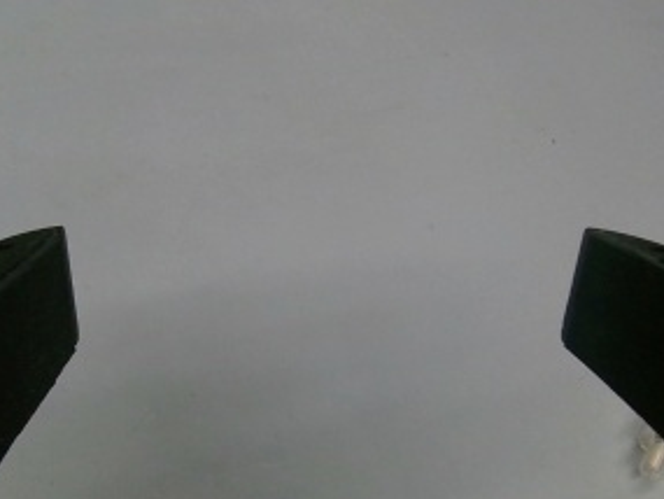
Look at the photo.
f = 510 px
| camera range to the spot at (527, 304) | 212 millimetres. |
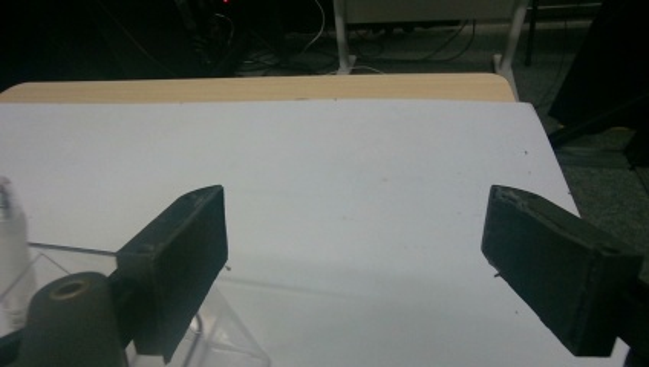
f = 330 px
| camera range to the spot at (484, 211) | 244 millimetres. |
